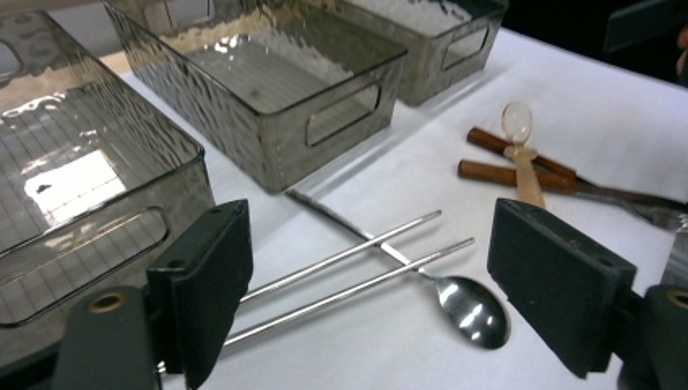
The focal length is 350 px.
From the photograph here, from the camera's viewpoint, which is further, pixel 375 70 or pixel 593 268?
pixel 375 70

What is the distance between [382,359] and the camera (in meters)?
0.201

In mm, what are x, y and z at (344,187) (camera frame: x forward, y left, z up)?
(291, -1, 6)

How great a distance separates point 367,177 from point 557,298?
9.14 inches

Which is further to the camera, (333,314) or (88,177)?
(88,177)

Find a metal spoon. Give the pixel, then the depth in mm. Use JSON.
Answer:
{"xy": [474, 309], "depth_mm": 217}

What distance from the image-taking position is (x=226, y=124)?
270 millimetres

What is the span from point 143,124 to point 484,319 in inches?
10.60

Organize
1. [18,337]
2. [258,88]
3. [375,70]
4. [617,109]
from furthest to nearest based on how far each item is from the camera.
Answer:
[617,109], [258,88], [375,70], [18,337]

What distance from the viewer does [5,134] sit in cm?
30.5

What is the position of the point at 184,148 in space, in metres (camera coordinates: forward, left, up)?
(0.218, 0.099, 0.029)

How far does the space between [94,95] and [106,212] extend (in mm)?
227

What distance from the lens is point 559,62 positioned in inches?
18.48

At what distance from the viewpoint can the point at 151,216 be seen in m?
0.256

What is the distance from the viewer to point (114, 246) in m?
0.237

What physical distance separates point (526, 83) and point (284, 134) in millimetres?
336

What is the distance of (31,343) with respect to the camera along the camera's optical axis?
7.01 inches

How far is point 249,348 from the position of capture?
0.201 meters
